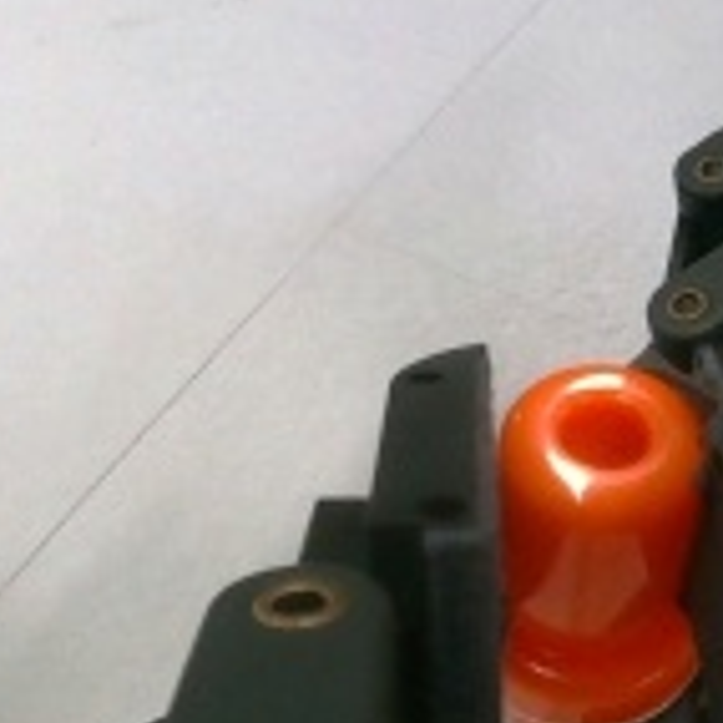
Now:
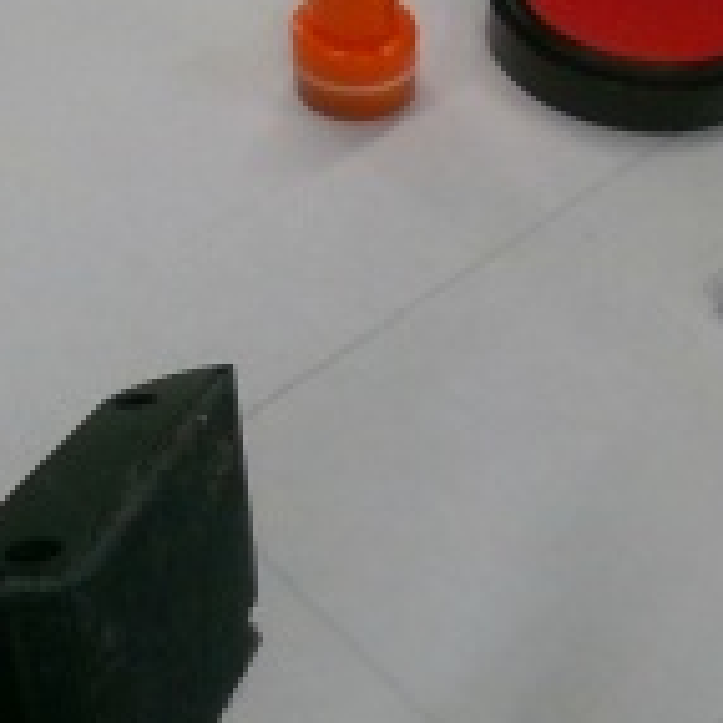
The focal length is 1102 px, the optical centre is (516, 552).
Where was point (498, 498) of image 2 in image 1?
out of view
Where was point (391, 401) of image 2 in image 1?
out of view
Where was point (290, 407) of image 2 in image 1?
out of view
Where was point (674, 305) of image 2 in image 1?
out of view
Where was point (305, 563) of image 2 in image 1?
out of view
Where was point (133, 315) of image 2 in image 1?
out of view
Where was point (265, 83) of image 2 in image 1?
out of view
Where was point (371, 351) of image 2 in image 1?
out of view
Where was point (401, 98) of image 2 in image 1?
out of view
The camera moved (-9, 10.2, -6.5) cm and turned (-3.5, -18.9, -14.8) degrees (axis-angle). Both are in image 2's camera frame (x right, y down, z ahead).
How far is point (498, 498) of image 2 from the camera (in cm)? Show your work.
In image 1: out of view, so can't triangulate
Depth: about 18.0 cm
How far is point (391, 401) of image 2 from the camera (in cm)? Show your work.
In image 1: out of view, so can't triangulate
Depth: about 18.9 cm
